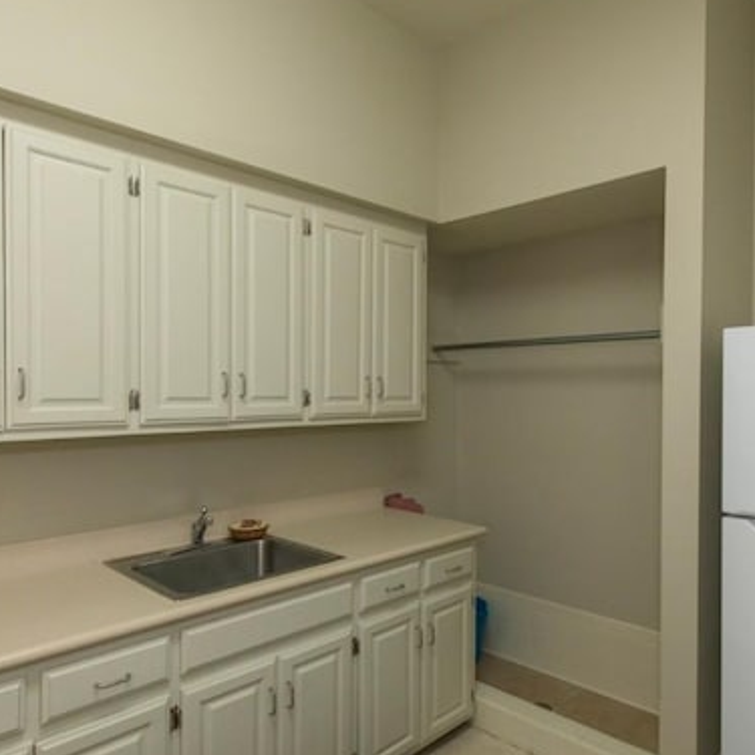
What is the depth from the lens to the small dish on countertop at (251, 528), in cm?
240.8
